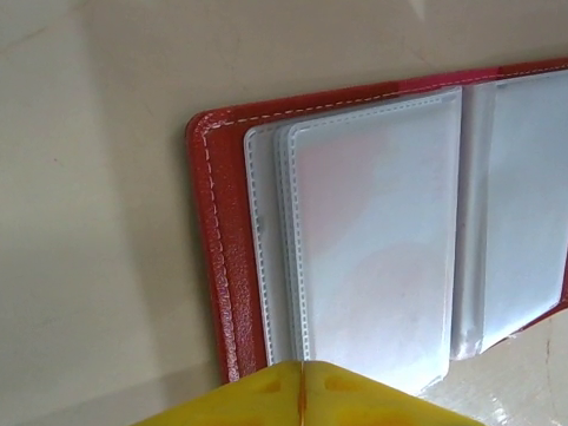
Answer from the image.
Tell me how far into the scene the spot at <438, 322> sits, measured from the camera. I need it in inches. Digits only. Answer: 5.6
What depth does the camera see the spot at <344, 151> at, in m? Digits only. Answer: 0.107
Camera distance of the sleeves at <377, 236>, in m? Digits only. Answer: 0.120
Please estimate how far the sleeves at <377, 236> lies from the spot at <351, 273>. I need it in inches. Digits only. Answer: 0.5
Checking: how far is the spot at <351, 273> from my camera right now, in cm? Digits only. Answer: 11.8
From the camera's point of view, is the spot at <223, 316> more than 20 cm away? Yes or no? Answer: no
